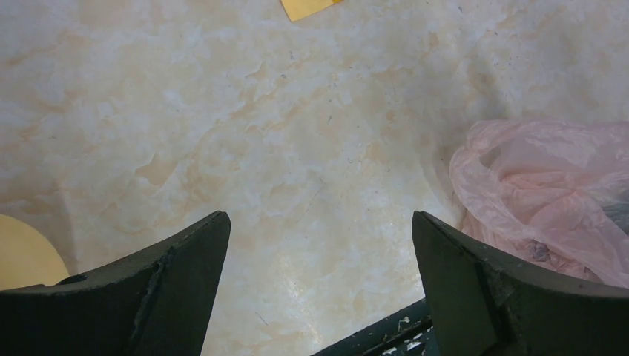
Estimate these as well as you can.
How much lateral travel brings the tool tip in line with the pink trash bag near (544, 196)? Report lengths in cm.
My estimate is 25.5 cm right.
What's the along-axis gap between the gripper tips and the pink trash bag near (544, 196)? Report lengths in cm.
Approximately 13.6 cm.
